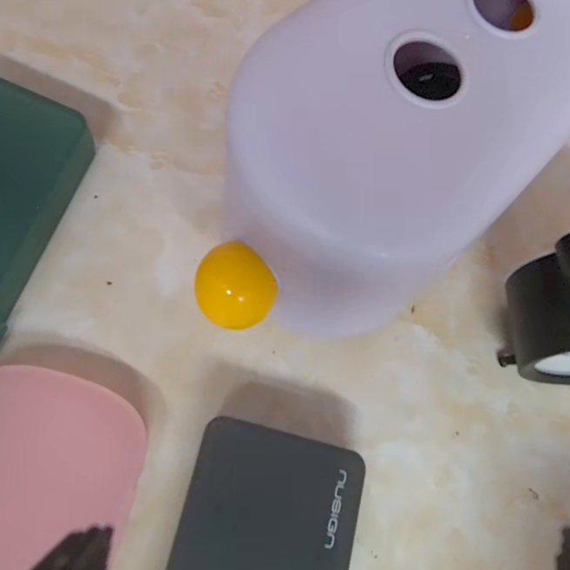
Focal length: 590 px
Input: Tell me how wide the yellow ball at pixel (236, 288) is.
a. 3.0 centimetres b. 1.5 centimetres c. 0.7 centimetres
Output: a. 3.0 centimetres
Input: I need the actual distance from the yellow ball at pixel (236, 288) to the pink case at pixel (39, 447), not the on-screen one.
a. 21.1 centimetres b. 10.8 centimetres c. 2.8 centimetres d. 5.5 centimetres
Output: b. 10.8 centimetres
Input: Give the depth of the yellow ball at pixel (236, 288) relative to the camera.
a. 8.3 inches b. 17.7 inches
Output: a. 8.3 inches
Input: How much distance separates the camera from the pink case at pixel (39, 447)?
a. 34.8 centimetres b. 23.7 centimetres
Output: b. 23.7 centimetres
